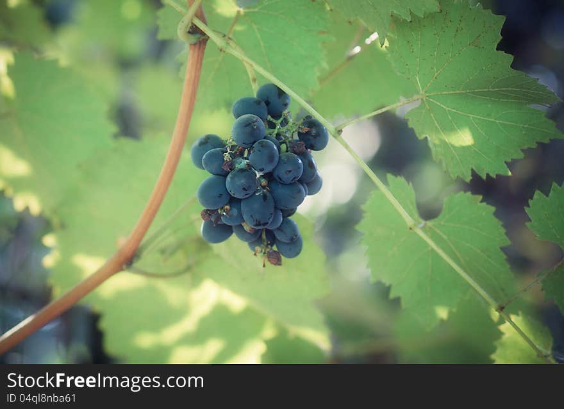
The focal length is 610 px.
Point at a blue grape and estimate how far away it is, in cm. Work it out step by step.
Pixel: (258, 209)
Edge pixels: (250, 226), (266, 191)
Size in the image = √((266 - 250)² + (226 - 191)²) = 38 px
Real size ≈ 1.7 cm
Depth = focal length × real size / size in the image = 610 × 1.7 / 38 = 27.3 cm
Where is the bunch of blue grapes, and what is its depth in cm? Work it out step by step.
Pixel: (259, 175)
Edge pixels: (250, 249), (275, 85)
Size in the image = √((275 - 250)² + (249 - 85)²) = 166 px
Real size ≈ 7.7 cm
Depth = focal length × real size / size in the image = 610 × 7.7 / 166 = 28.3 cm
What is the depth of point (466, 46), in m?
0.298
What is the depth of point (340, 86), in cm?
43.0
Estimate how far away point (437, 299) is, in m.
0.352
